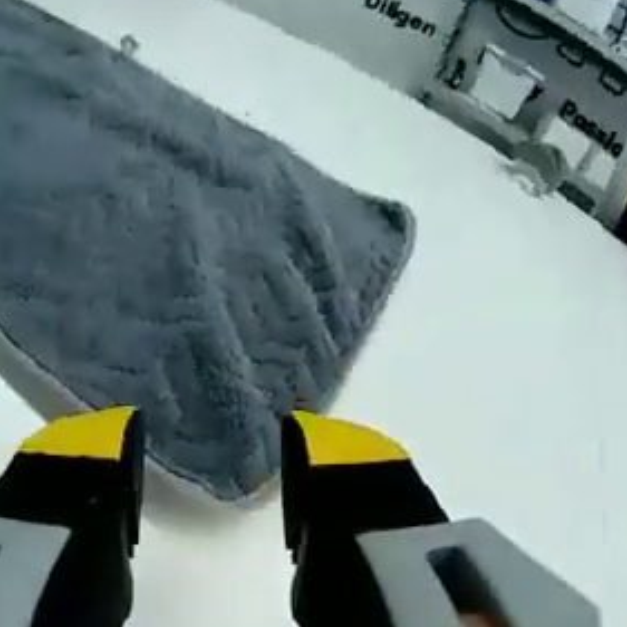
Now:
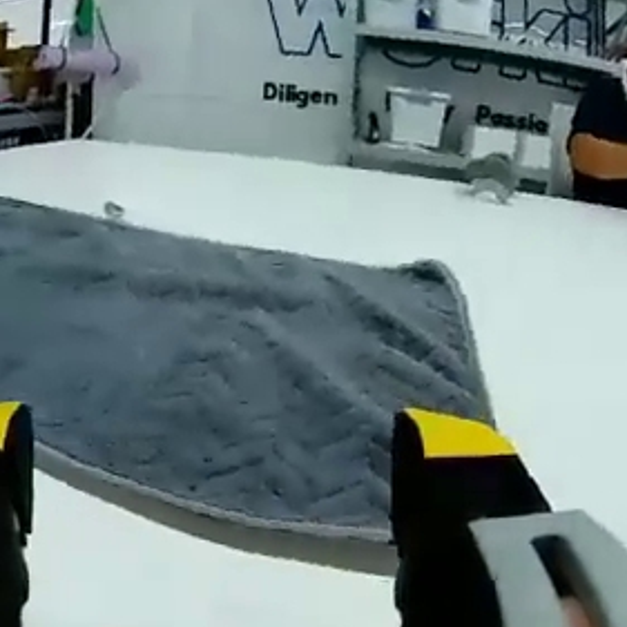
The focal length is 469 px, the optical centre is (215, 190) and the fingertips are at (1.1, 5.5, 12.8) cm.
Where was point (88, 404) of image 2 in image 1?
out of view
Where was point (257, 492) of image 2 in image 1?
[45, 328]
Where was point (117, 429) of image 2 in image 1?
out of view
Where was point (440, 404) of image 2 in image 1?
[296, 346]
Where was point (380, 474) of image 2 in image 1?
[170, 373]
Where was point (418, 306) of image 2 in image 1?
[361, 243]
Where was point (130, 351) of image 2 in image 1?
[46, 162]
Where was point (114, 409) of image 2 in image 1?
out of view
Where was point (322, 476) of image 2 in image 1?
[110, 343]
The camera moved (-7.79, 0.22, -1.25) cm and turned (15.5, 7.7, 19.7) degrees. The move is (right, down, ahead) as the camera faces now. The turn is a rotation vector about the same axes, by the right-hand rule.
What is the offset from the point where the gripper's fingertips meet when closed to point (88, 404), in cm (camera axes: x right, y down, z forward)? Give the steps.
Match in image 1: out of view, so can't triangulate
Depth ≈ 21.0 cm
Right of the camera ≈ -6.3 cm
Down from the camera ≈ 10.7 cm
From the fingertips = (right, down, depth) - fingertips = (-6.3, 10.7, 21.0) - (1.1, 5.5, 12.8) = (-7.4, 5.2, 8.2) cm
Between the fingers? no
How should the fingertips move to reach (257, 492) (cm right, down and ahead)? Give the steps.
Match in image 1: (45, 328)
Lens distortion: too large to triangulate
Depth ≈ 16.1 cm
Right of the camera ≈ 1.7 cm
Down from the camera ≈ 12.2 cm
From the fingertips = (right, down, depth) - fingertips = (1.7, 12.2, 16.1) - (1.1, 5.5, 12.8) = (0.6, 6.7, 3.3) cm
Between the fingers? no
